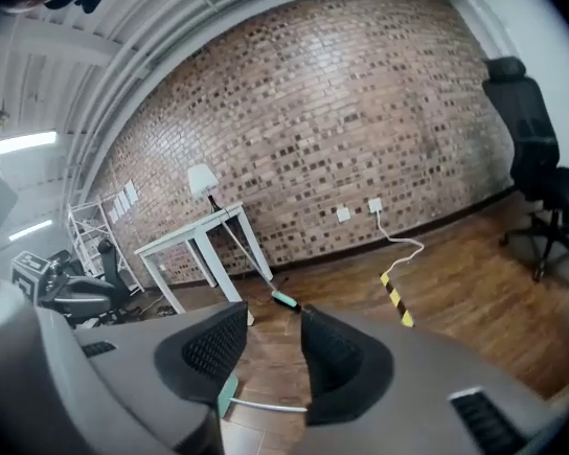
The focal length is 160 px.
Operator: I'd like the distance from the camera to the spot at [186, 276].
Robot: approximately 1730 millimetres
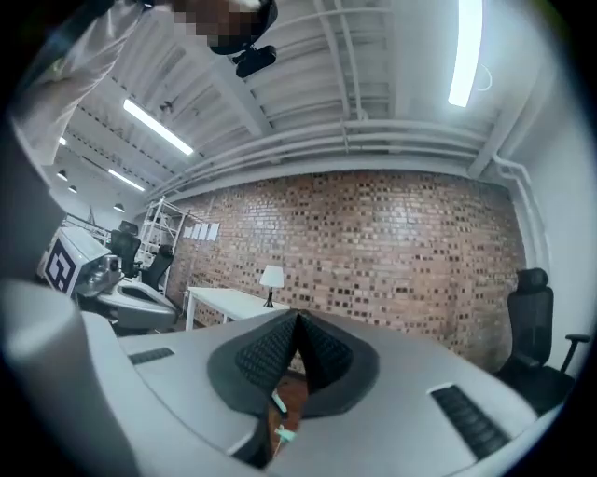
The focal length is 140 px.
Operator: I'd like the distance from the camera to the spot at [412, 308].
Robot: approximately 932 millimetres
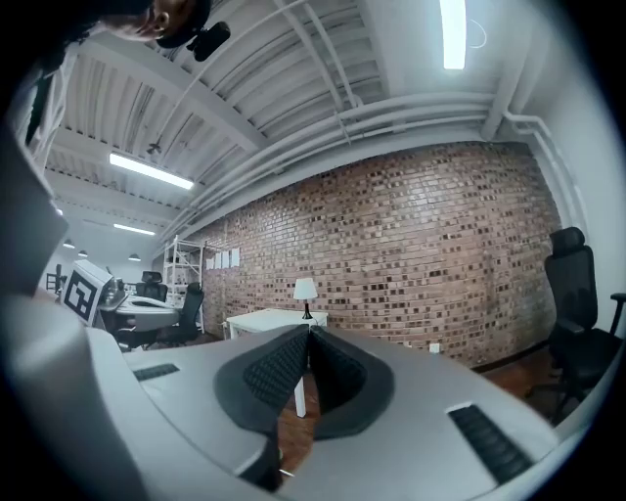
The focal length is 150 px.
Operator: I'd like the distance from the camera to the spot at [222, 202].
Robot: approximately 2582 millimetres
